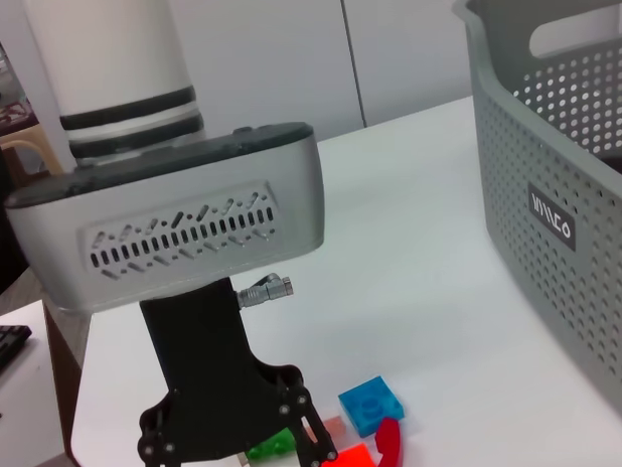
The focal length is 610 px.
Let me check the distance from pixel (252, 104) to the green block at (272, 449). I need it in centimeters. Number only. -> 50.3
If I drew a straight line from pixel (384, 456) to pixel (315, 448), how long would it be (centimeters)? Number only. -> 6.2
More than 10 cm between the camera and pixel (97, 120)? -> yes
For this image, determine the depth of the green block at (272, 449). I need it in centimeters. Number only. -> 38.4
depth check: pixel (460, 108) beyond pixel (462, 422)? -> yes
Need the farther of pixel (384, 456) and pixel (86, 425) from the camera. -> pixel (86, 425)
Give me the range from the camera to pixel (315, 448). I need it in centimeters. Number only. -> 31.0
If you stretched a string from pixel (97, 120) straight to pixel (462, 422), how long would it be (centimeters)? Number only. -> 27.5
